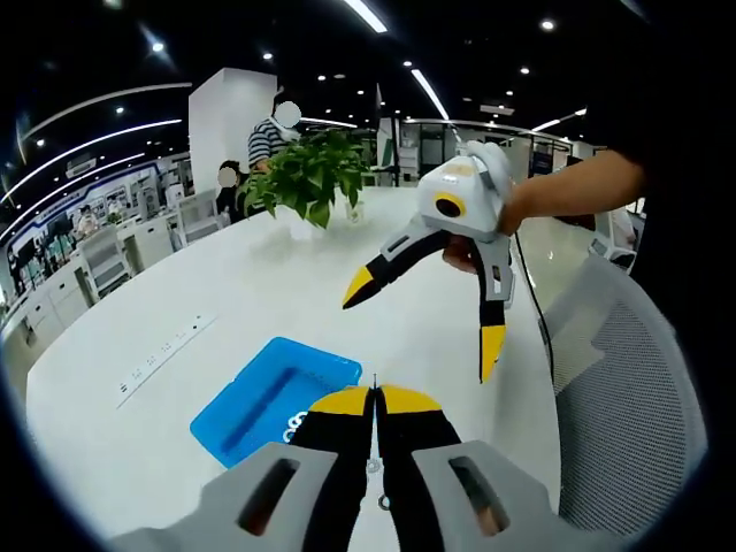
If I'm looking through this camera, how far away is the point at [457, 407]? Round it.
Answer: 24 centimeters.
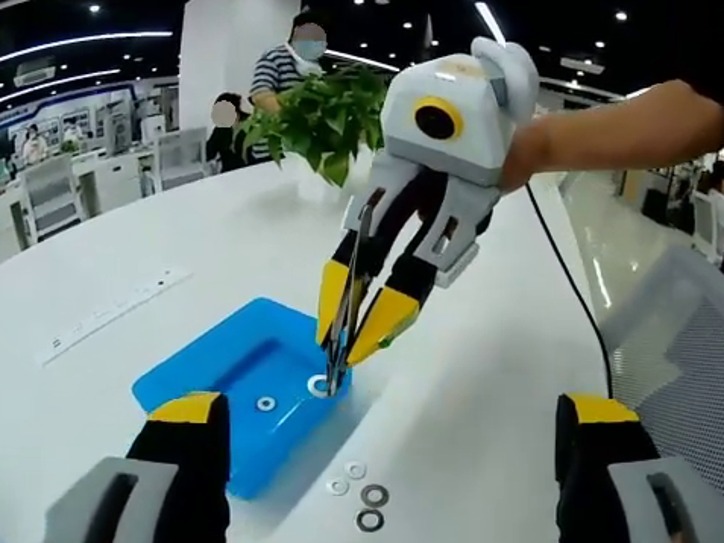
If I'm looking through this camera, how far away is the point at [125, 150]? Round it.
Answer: 226 centimeters.
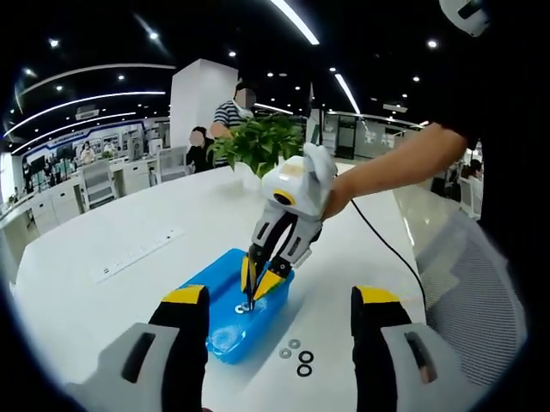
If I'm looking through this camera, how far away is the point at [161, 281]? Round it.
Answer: 27 centimeters.
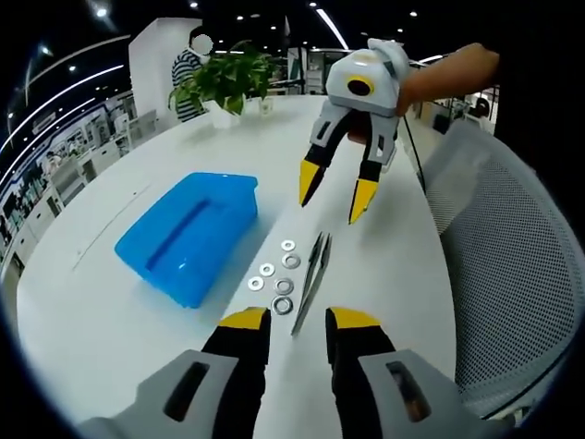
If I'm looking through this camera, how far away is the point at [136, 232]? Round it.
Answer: 18 centimeters.
